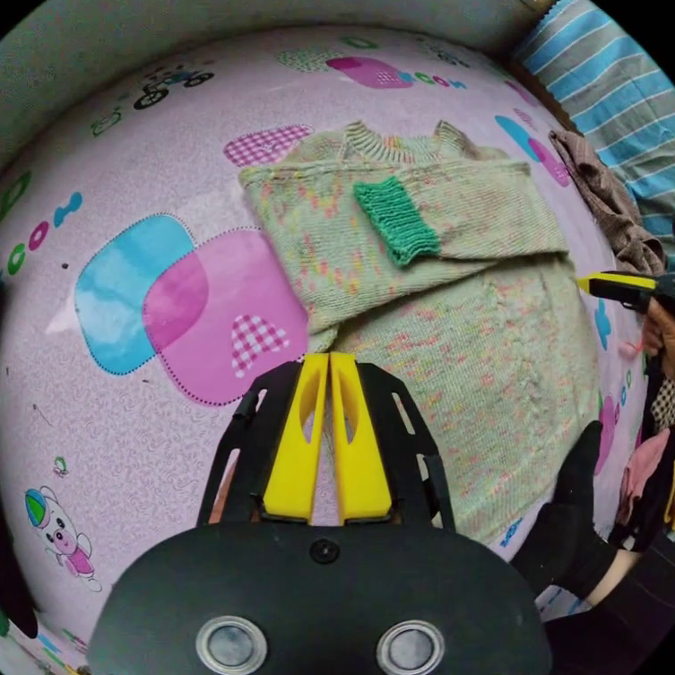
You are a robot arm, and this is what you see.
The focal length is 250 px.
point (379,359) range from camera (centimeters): 18.2
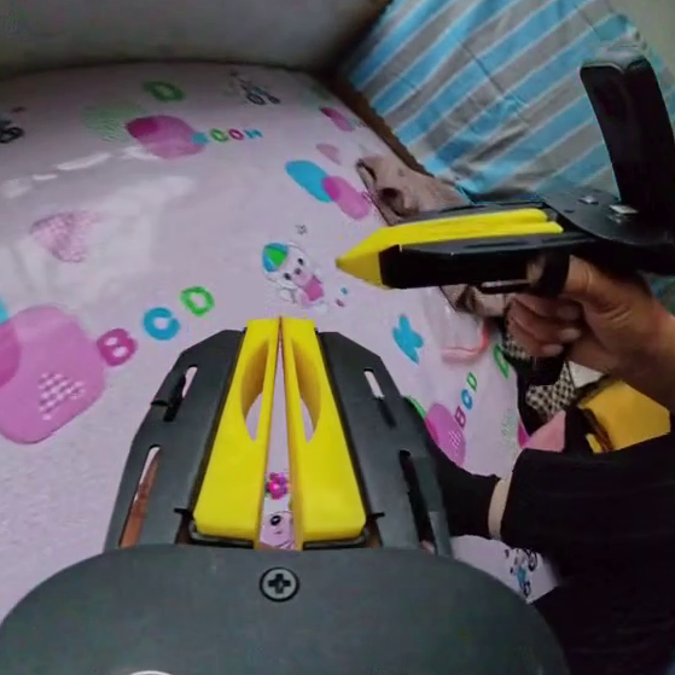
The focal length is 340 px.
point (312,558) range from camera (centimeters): 5.2
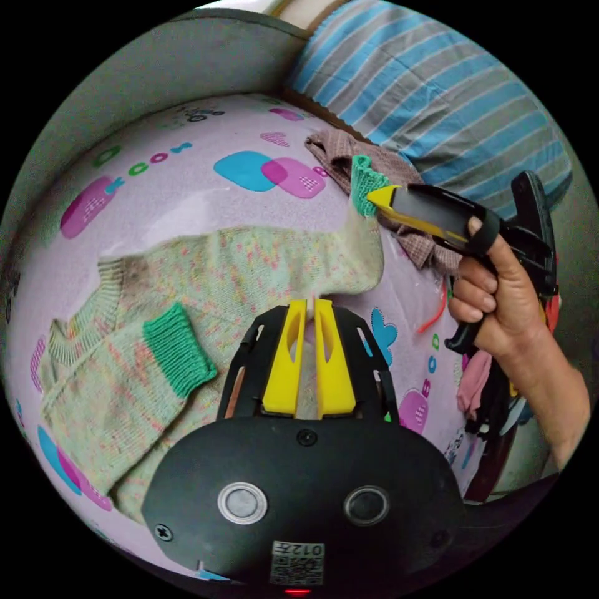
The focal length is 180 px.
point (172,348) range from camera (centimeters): 13.2
